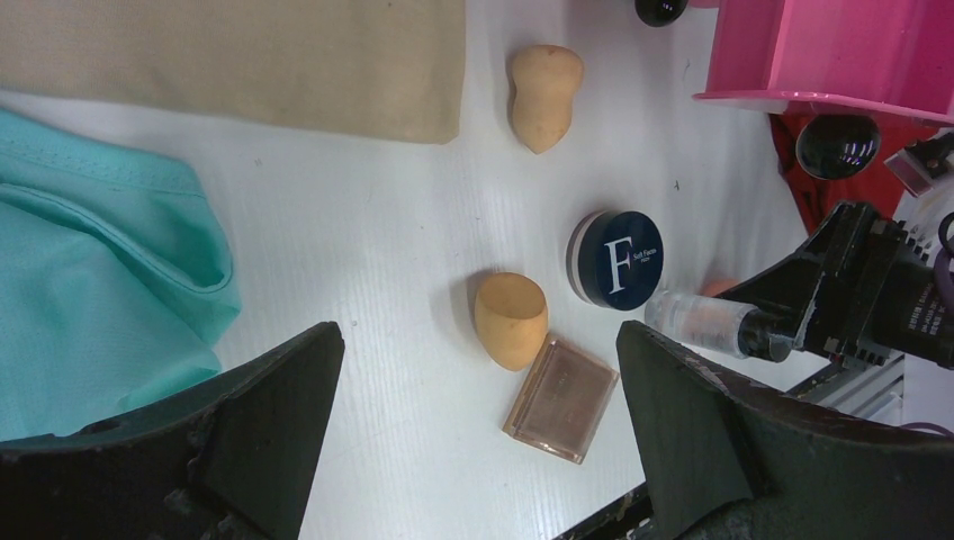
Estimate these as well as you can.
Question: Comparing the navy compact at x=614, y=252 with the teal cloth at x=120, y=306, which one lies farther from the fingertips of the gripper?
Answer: the navy compact

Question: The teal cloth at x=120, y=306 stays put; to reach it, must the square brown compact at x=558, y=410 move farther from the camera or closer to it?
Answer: closer

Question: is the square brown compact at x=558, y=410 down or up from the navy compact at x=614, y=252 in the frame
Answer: down

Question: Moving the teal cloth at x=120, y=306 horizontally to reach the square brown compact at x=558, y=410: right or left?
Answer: right

